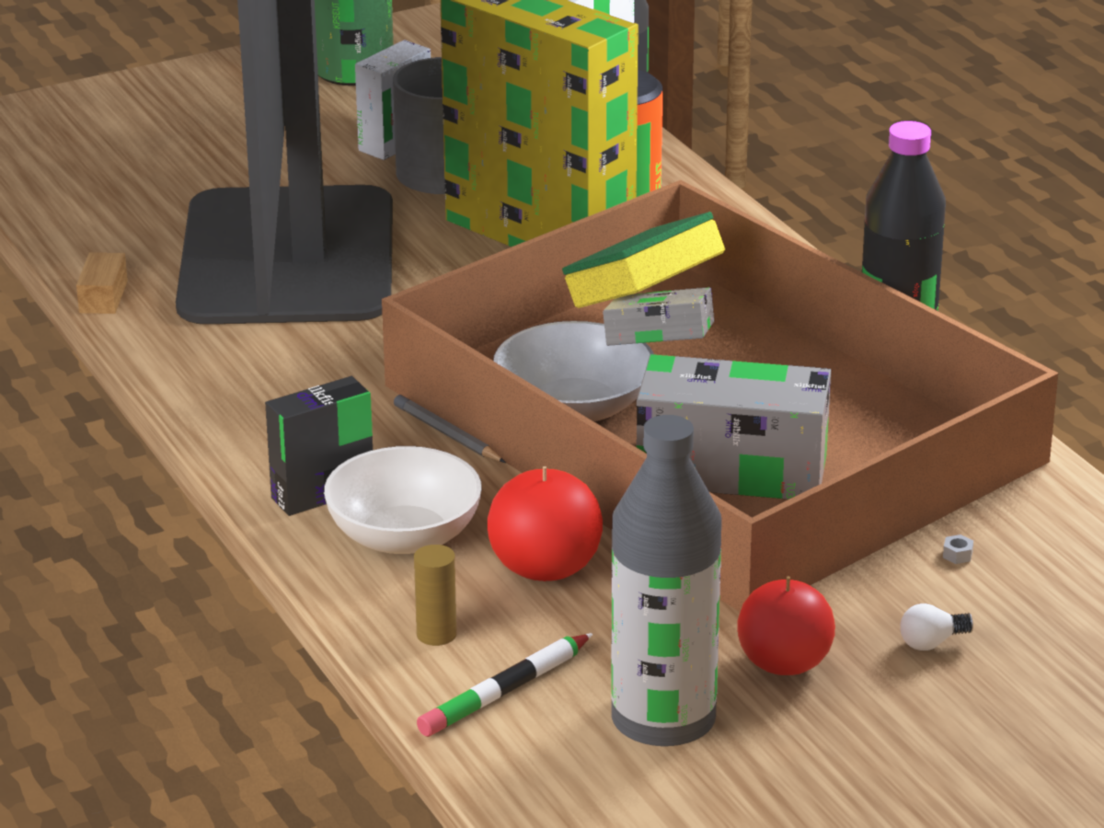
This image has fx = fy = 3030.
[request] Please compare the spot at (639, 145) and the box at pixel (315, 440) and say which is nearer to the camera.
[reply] The box at pixel (315, 440).
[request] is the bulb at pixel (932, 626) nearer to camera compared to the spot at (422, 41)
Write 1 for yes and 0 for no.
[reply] 1
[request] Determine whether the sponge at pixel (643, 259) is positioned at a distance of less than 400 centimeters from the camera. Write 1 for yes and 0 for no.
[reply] 1
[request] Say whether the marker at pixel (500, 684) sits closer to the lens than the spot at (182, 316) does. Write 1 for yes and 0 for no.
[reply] 1
